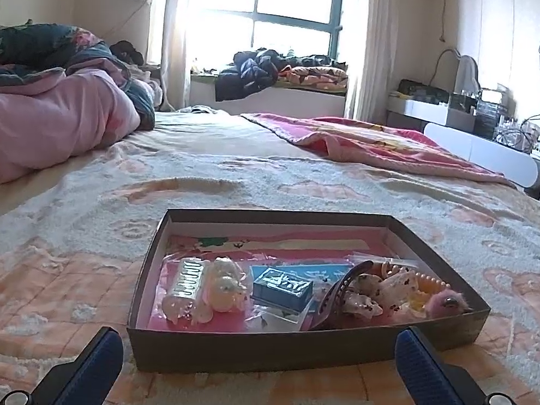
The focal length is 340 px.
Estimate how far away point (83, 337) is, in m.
0.24
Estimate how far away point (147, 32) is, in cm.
225.2
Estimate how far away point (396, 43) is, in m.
2.51
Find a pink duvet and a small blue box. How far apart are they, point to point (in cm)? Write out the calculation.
Pink duvet: pixel (80, 117), depth ≈ 69.3 cm
Small blue box: pixel (280, 289), depth ≈ 25.3 cm
Difference across the image ≈ 55.2 cm
Depth difference = 69.3 − 25.3 = 44.0 cm
Straight-line distance = √(difference across the image² + depth difference²) = √(55.2² + 44.0²) = 70.6 cm
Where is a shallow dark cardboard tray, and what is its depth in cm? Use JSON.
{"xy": [159, 351], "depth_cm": 21.0}
